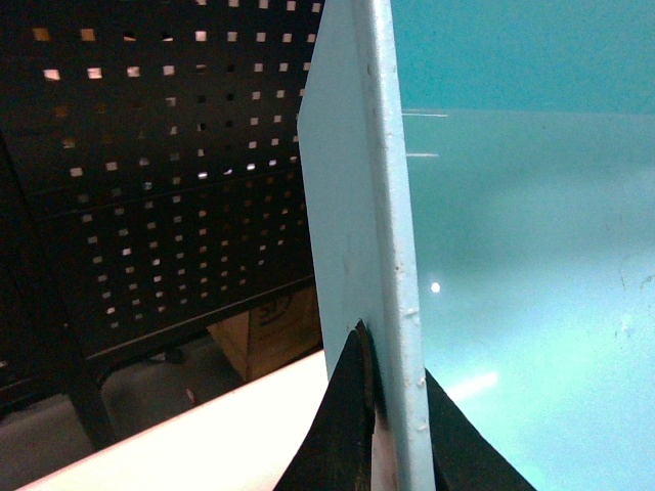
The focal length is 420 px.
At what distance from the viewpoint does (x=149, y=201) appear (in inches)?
20.92

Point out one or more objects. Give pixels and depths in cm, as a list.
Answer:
- cardboard carton (271,339): 153.8 cm
- bench (206,441): 39.2 cm

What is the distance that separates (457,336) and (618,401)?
0.280ft

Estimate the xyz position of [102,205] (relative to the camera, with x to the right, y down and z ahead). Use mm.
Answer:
(-285, -61, 501)

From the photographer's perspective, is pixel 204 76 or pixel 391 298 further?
pixel 204 76

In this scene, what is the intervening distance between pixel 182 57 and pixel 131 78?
0.055 meters

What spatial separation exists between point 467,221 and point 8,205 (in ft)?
1.629

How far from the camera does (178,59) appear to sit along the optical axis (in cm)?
42.7

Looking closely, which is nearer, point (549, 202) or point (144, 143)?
point (549, 202)

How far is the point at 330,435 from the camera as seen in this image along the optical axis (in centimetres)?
6.7

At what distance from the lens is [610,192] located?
0.640 ft

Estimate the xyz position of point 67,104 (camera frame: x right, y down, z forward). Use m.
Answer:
(-0.263, -0.147, 0.400)

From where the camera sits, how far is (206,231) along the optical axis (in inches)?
24.14

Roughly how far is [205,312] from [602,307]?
0.631 meters

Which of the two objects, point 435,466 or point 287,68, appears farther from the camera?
point 287,68

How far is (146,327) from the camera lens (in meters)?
0.660

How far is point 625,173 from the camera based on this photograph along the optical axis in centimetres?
19.4

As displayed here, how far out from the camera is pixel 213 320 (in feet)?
2.381
